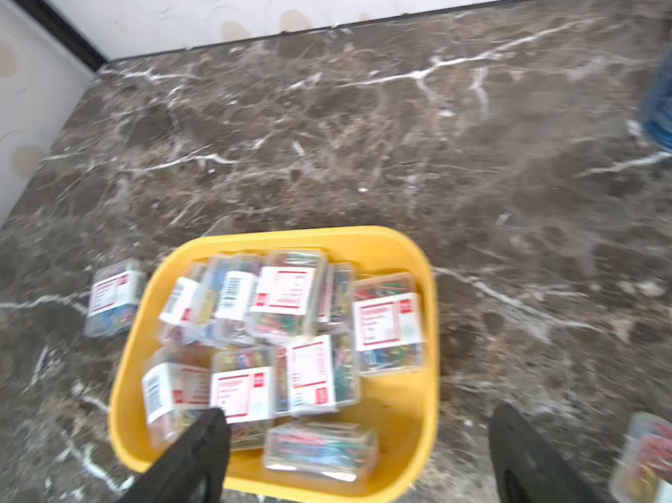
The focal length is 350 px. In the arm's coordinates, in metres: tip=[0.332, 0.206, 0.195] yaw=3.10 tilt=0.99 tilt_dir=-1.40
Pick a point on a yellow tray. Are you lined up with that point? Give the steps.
Yellow tray: pixel (397, 408)
Where the gripper would land if it went straight down: (427, 428)
Gap right in the image ~ -0.029 m
Gap up in the image ~ 0.013 m
Image right, in the arm's axes = (cos(yaw), sin(yaw)) = (cos(3.10), sin(3.10)) = (-0.999, 0.042)
Image up, in the arm's axes = (-sin(yaw), cos(yaw)) = (-0.042, -0.999)
Move = gap right * image right + gap up * image up = -0.029 * (-0.999, 0.042) + 0.013 * (-0.042, -0.999) = (0.028, -0.014) m
Target = tip + move = (0.332, 0.206) + (0.028, -0.014) = (0.360, 0.192) m
Length of the move = sqrt(0.028**2 + (-0.014)**2) = 0.031 m
Lined up (within 0.02 m)? 0.031 >= 0.02, so no
